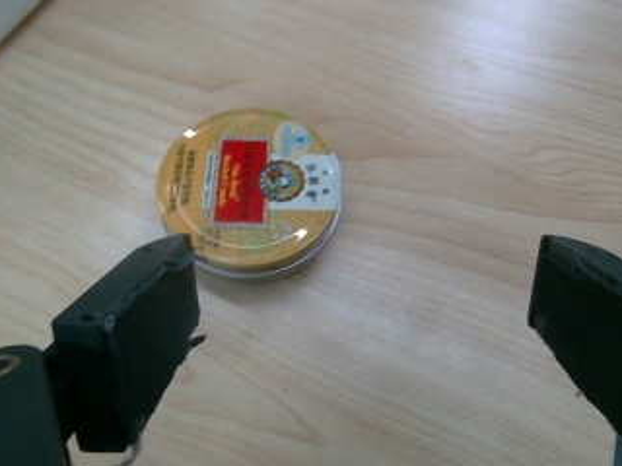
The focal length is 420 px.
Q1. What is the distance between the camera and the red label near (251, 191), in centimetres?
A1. 15.9 centimetres

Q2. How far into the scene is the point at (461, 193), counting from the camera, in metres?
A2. 0.188 metres

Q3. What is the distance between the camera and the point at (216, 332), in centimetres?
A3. 16.0 centimetres

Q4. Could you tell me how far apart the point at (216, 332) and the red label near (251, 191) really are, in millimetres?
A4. 55 millimetres

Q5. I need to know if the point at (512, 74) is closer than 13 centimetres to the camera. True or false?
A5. false

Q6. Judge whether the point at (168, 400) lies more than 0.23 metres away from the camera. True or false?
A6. false

